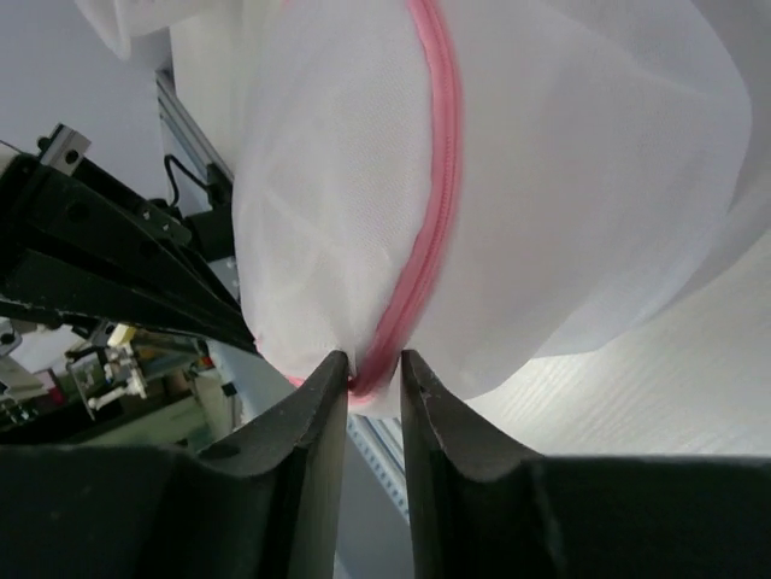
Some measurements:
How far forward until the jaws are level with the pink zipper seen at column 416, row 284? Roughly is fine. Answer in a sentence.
Along where the gripper points, the separation between its tips and the pink zipper seen at column 416, row 284 is 1 cm.
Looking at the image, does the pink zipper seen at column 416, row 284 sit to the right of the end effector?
Yes.
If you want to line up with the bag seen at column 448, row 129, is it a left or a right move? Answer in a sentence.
For alignment with the bag seen at column 448, row 129, the direction of travel is right.
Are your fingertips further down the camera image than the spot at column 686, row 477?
No.
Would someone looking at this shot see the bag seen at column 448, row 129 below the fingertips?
No.
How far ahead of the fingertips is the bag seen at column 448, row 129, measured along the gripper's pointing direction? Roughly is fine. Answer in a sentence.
The axial distance from the jaws to the bag seen at column 448, row 129 is 4 cm.
